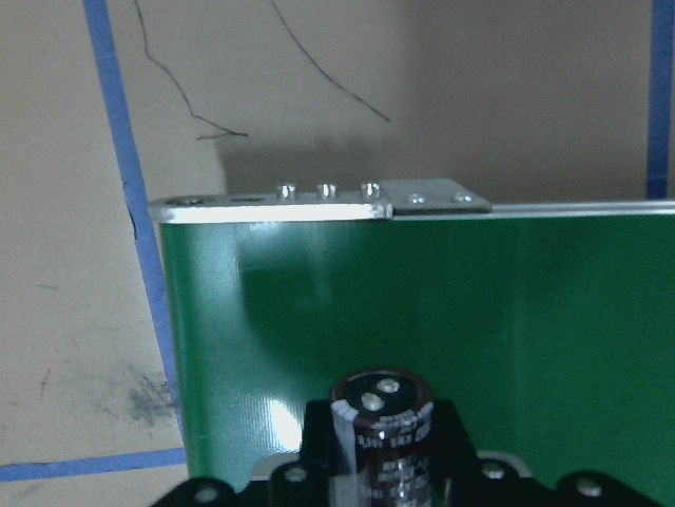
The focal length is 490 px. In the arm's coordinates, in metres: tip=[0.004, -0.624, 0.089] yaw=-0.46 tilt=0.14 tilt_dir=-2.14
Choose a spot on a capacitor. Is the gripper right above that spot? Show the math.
Capacitor: at (382, 433)
Going straight down, the gripper lands at: (378, 430)
Error right in the picture ≈ -0.001 m
Error up in the picture ≈ 0.017 m
Picture right, in the arm's axes = (cos(yaw), sin(yaw)) = (cos(-0.46), sin(-0.46)) = (0.896, -0.444)
Picture up, in the arm's axes = (-sin(yaw), cos(yaw)) = (0.444, 0.896)
Move = error right × picture right + error up × picture up = -0.001 × (0.896, -0.444) + 0.017 × (0.444, 0.896) = (0.007, 0.016) m
Target = tip + move = (0.004, -0.624) + (0.007, 0.016) = (0.011, -0.608) m
Distance to move = √(0.007² + 0.016²) = 0.017 m
Lined up (within 0.02 m)? 0.017 < 0.02, so yes
